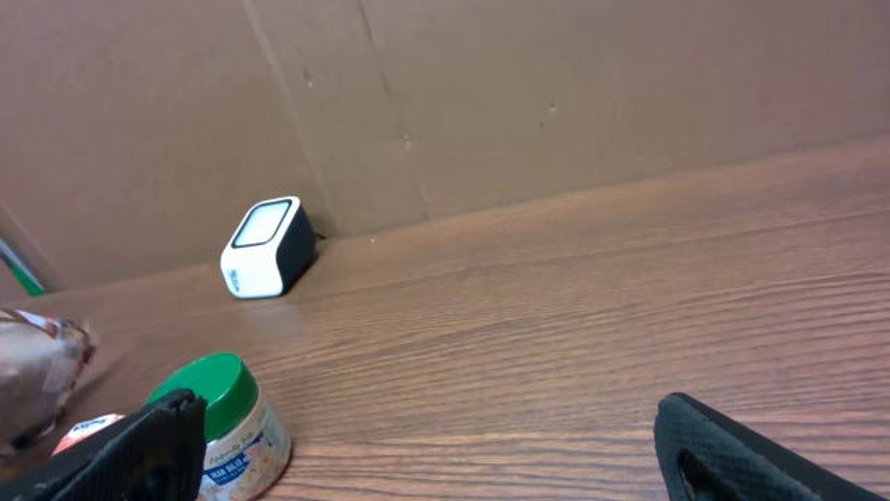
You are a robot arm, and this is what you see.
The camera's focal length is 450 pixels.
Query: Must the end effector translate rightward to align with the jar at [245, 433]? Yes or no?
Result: No
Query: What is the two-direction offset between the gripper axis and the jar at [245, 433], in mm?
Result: It's 127 mm left and 157 mm down in the gripper's frame.
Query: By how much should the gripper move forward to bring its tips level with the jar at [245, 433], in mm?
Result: The jar at [245, 433]: 141 mm.
